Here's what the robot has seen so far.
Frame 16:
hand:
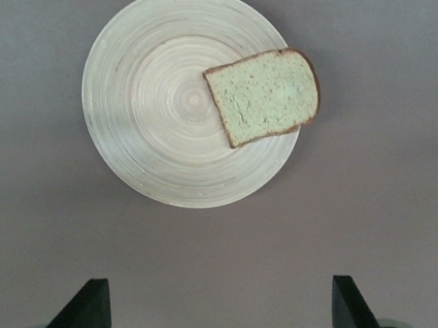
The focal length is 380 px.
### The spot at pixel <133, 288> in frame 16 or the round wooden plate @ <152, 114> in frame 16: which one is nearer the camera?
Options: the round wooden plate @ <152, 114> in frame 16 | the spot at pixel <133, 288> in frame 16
the round wooden plate @ <152, 114> in frame 16

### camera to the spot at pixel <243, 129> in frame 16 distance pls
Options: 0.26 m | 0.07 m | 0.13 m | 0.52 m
0.52 m

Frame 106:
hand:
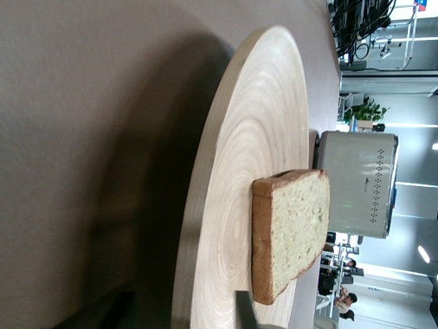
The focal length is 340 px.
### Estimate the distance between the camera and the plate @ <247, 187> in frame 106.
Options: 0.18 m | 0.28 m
0.28 m

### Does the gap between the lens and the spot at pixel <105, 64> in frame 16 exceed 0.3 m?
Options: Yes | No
Yes

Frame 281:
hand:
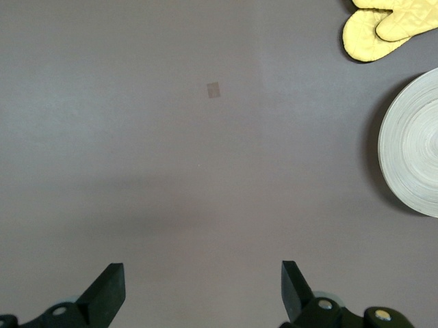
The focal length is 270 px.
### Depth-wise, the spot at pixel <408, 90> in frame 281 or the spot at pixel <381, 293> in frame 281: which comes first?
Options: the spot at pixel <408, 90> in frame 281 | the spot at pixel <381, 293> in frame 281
the spot at pixel <408, 90> in frame 281

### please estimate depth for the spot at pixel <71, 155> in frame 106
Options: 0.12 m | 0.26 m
0.12 m

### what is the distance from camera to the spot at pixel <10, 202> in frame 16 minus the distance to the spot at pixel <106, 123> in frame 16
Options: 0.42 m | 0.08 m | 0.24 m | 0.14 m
0.08 m

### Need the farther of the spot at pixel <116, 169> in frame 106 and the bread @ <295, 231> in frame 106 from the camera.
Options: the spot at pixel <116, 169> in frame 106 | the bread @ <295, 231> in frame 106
the bread @ <295, 231> in frame 106

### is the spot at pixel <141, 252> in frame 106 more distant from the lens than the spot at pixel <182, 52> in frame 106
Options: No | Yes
No

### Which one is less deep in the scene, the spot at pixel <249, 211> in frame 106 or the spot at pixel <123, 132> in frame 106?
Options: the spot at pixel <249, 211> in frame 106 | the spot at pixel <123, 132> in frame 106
the spot at pixel <123, 132> in frame 106

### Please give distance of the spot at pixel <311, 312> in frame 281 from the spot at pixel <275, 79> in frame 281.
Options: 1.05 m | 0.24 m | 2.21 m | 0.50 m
0.50 m

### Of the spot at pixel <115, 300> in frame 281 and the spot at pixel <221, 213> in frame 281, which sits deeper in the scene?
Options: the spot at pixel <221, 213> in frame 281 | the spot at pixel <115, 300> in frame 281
the spot at pixel <221, 213> in frame 281

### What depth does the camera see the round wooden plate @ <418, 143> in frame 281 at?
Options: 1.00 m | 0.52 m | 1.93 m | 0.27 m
0.52 m

